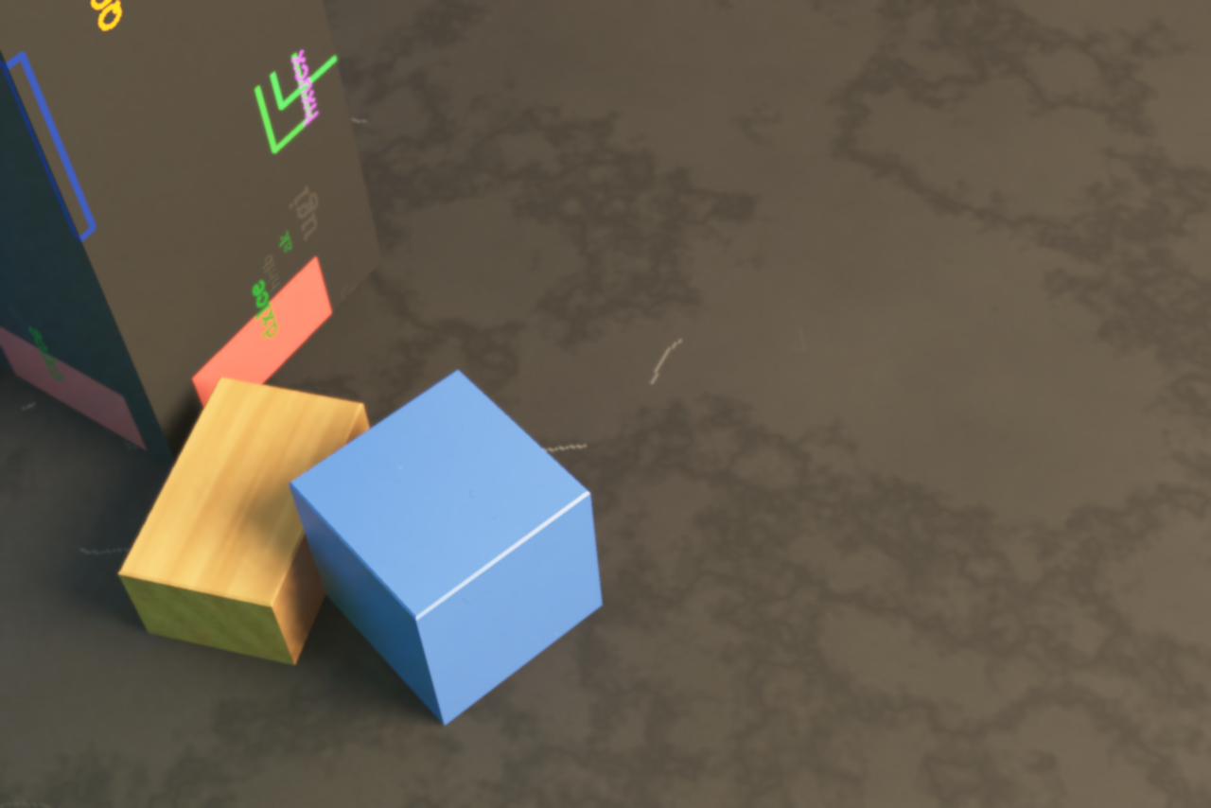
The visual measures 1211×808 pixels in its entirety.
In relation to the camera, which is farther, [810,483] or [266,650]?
[810,483]

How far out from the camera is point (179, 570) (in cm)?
34.6

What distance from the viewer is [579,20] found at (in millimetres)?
480

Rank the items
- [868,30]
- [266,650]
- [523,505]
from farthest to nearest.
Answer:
[868,30], [266,650], [523,505]

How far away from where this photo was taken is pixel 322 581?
36.4 cm

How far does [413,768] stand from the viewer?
1.125ft

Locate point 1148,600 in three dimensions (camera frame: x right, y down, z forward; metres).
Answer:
(0.112, 0.040, 0.357)

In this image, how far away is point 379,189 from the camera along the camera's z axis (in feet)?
1.45

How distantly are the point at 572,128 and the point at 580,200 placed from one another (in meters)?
0.03

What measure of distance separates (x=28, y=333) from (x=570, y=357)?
122 millimetres

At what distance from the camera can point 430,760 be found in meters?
0.34

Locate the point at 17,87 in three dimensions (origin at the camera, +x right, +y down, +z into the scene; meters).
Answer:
(-0.102, -0.055, 0.302)

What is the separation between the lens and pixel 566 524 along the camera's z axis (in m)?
0.33

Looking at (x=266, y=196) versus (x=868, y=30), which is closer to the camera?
(x=266, y=196)

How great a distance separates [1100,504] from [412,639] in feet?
0.50

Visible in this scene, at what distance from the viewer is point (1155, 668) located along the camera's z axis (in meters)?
0.35

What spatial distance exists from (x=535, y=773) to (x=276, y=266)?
0.13 m

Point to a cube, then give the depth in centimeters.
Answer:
[451,543], 32.5 centimeters
